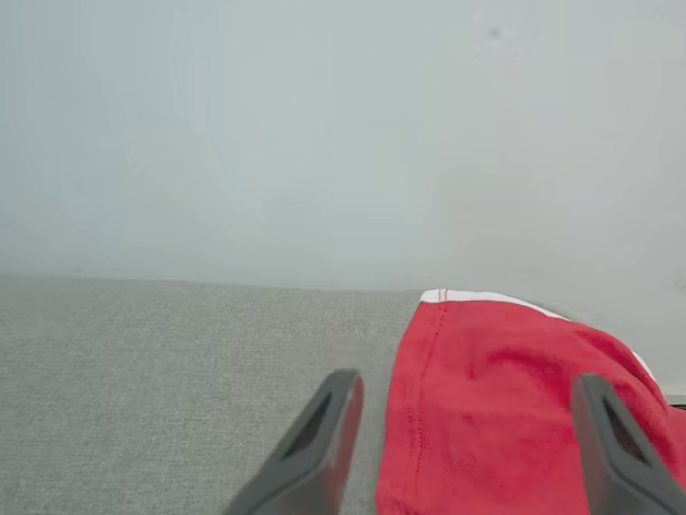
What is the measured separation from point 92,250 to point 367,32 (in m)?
0.35

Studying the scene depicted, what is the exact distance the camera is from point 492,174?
0.57 meters

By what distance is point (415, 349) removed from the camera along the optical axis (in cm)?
28.5

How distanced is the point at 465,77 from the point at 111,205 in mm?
367

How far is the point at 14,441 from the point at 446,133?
0.43 m

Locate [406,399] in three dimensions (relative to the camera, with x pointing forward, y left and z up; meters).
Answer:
(0.260, -0.030, -0.069)

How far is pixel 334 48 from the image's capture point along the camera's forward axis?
526 millimetres

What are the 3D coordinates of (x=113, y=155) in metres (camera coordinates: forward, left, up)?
(0.574, 0.209, 0.092)

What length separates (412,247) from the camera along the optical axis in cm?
61.4

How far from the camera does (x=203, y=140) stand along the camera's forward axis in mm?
566

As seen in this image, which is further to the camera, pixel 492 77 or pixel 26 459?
pixel 492 77

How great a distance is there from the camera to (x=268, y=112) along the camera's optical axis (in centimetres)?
55.3

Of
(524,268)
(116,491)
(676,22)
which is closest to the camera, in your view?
(116,491)

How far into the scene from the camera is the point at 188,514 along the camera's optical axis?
0.842ft

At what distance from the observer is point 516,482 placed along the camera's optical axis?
216mm

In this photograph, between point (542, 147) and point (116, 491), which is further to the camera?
point (542, 147)

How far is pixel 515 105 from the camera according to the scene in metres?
0.54

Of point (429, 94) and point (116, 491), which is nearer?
point (116, 491)

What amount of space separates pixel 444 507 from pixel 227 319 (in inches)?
9.09

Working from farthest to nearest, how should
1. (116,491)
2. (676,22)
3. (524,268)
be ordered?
(524,268) > (676,22) > (116,491)

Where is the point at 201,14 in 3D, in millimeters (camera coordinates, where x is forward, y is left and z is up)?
(519, 116, 206)

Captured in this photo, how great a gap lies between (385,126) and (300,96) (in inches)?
3.23

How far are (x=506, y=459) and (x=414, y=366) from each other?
7.1 centimetres
